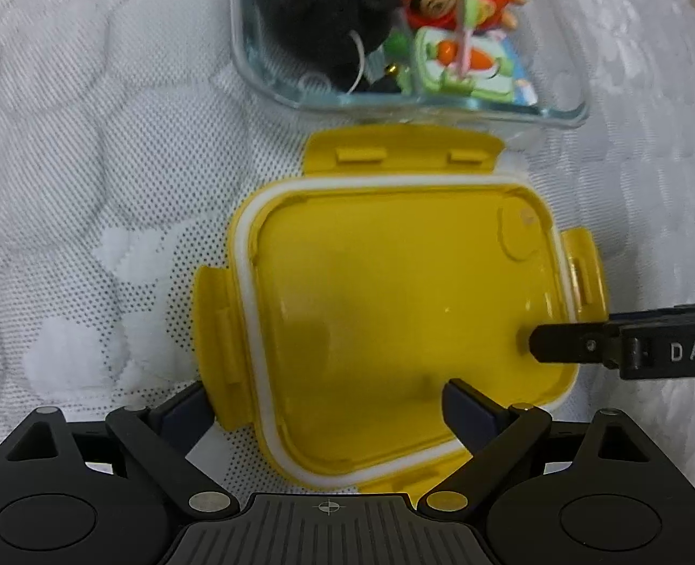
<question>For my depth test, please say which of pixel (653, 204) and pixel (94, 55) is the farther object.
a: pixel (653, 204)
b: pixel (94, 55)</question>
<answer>a</answer>
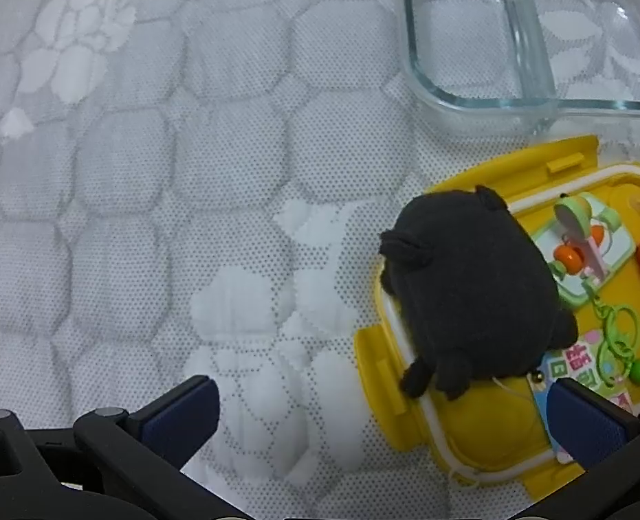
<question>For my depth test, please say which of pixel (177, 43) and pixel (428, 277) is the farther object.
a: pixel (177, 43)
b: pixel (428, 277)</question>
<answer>a</answer>
